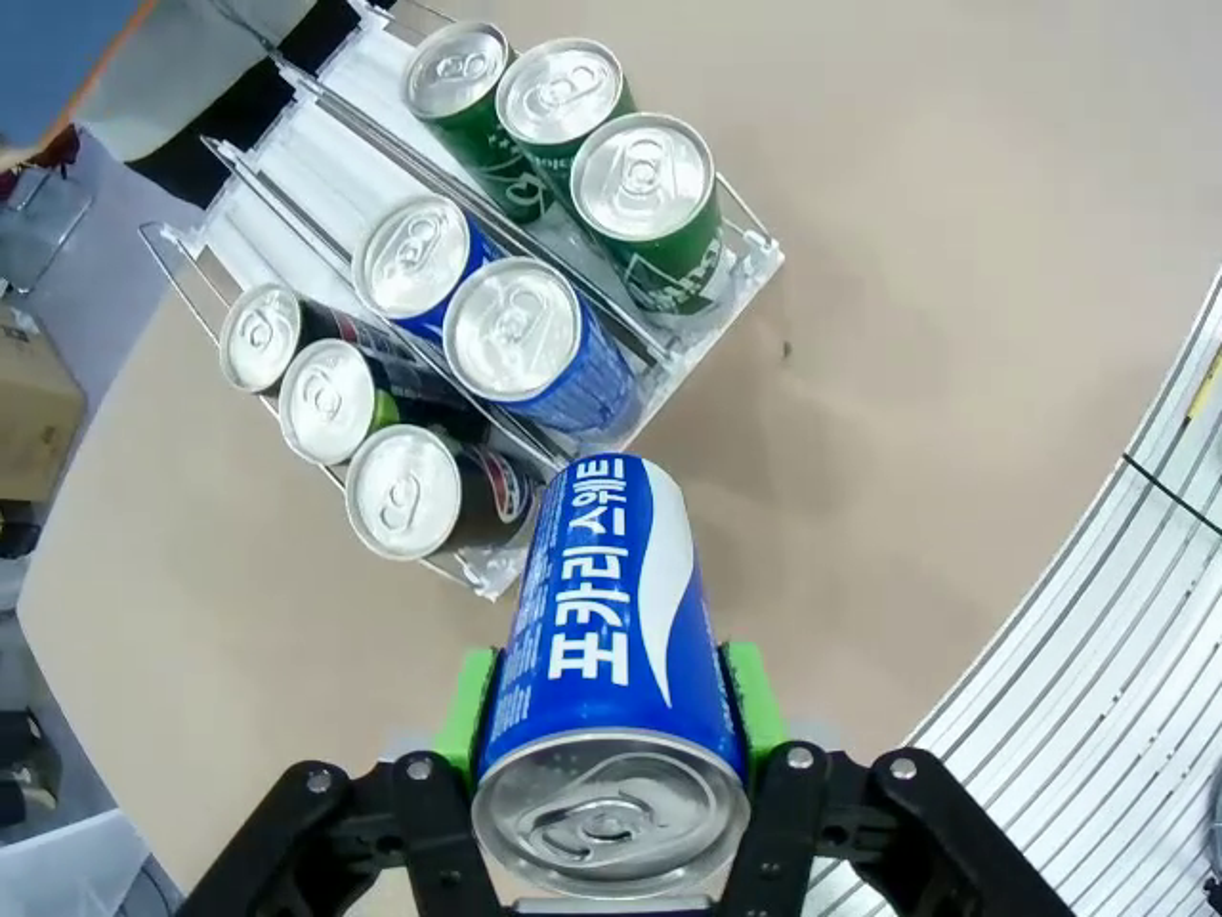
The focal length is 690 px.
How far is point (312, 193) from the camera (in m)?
0.427
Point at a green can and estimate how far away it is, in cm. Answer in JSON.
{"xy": [642, 170], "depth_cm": 23.2}
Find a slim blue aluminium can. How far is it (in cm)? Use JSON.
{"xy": [613, 765], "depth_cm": 10.3}
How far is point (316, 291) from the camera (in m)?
0.419
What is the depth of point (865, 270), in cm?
35.0
